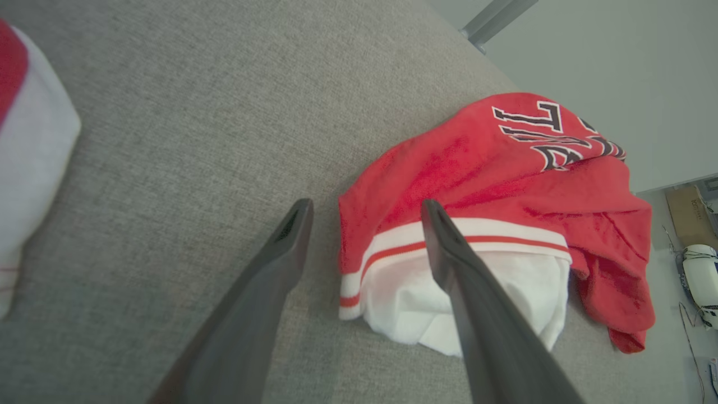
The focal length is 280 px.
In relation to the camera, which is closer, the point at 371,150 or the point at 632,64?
the point at 371,150

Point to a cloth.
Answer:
[28, 139]

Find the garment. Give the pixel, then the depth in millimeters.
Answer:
(505, 173), 154 millimeters

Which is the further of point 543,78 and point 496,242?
point 543,78

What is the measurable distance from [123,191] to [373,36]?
0.178 meters

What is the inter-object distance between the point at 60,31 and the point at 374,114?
0.476ft

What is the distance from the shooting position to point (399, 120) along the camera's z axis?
0.179 m

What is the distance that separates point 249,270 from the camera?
0.242 ft

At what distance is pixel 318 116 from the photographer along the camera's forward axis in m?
0.147

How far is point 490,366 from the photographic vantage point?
0.190 feet

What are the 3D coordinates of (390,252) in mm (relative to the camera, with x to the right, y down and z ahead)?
(15, 27, 127)

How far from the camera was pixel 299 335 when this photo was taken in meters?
0.113

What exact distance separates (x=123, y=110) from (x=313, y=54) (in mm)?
99

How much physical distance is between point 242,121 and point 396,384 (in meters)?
0.145

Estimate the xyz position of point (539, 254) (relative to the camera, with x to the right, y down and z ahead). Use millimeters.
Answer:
(97, 33, 145)

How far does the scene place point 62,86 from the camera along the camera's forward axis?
0.090 m

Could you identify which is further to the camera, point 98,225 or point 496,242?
point 496,242

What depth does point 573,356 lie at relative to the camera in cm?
21.0

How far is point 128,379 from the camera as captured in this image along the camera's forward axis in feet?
0.277
